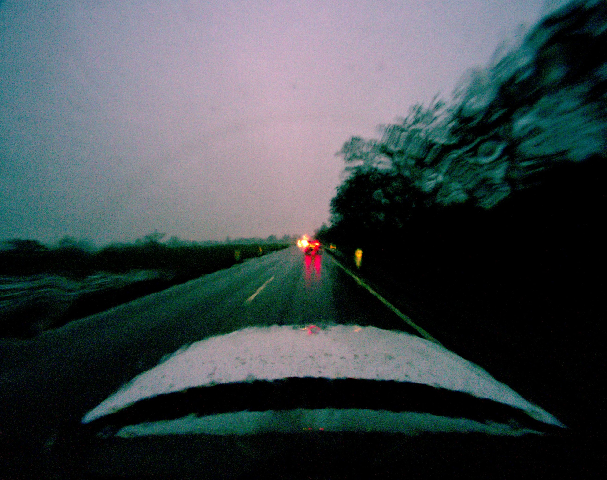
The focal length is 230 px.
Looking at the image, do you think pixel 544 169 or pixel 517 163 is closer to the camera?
pixel 544 169

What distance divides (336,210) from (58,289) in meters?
24.5

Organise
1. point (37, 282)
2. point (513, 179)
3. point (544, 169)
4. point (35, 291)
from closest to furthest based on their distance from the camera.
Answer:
1. point (544, 169)
2. point (513, 179)
3. point (35, 291)
4. point (37, 282)

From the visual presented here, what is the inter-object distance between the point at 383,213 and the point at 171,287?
22039mm

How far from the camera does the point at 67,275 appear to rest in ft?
65.2

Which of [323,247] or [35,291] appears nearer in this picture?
[35,291]

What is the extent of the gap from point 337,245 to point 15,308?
23.8m

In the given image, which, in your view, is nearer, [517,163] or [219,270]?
[517,163]

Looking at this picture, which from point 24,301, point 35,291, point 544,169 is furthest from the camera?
point 35,291

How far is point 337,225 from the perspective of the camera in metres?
34.4

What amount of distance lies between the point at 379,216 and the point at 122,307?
75.7 ft

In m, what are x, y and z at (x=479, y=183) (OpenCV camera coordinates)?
(10.02, -3.21, 13.29)

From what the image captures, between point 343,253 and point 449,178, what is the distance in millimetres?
6507

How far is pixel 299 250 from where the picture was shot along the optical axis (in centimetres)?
2562

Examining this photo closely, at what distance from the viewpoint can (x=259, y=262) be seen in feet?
89.1

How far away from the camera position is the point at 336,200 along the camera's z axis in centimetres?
2659

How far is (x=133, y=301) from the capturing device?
258 inches

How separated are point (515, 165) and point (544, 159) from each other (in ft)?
3.02

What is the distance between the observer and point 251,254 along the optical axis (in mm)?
26823

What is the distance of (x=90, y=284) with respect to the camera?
15.2 meters

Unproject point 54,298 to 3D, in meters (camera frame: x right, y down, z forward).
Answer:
(-13.07, 3.05, 11.72)

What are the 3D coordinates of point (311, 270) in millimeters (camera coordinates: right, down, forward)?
(444, 3523, 25488)

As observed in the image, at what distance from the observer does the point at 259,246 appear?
2721cm
